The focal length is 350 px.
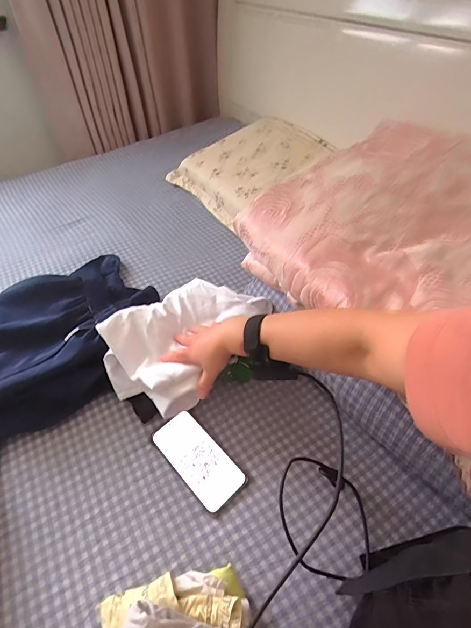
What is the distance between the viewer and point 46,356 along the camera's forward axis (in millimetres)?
606

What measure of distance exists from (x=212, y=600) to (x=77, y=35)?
157.8 centimetres

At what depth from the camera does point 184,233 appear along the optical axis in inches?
38.70

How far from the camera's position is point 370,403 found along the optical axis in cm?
52.9

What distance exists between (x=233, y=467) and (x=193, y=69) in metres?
1.547

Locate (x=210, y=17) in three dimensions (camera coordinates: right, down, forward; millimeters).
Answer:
(-95, -1129, 1335)

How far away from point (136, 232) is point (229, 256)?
0.285m

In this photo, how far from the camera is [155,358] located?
60.8cm

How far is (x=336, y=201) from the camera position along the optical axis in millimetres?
576

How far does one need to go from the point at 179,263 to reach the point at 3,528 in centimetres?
61.0

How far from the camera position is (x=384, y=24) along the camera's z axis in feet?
2.024

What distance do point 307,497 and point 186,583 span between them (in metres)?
0.199

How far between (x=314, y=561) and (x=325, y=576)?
2.0 centimetres

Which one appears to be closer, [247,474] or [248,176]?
[247,474]

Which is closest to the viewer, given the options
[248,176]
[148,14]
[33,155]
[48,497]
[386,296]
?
[386,296]

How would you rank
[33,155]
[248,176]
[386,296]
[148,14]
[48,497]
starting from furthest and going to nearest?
[33,155], [148,14], [248,176], [48,497], [386,296]

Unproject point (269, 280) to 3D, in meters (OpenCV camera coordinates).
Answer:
(0.062, -0.062, 0.645)

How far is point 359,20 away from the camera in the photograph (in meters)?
0.640

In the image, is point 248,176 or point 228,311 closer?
point 228,311

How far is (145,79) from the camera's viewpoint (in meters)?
1.387

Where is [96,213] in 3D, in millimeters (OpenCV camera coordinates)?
(-426, -307, 1074)

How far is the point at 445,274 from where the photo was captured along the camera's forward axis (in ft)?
1.514

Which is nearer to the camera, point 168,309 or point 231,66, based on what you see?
point 168,309
